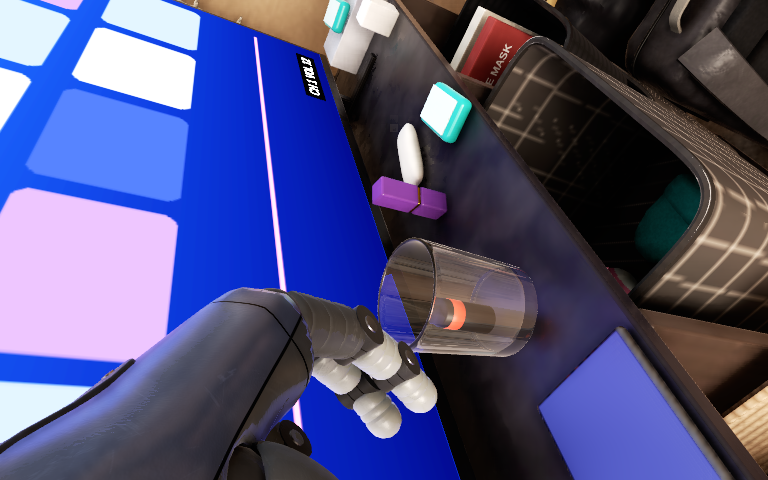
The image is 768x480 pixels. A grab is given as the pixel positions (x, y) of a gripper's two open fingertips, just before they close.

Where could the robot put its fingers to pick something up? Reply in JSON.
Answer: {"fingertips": [[436, 142], [463, 82]]}

